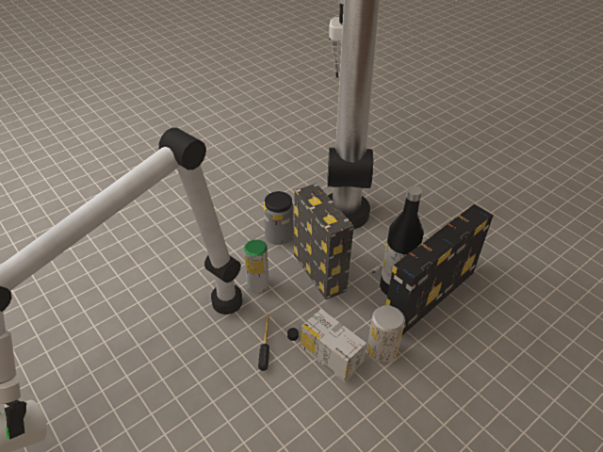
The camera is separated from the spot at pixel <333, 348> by 108 centimetres.
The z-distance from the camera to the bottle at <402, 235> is 115 centimetres.
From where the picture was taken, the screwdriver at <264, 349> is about 115 centimetres away.
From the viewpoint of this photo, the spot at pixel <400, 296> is 112 centimetres away.
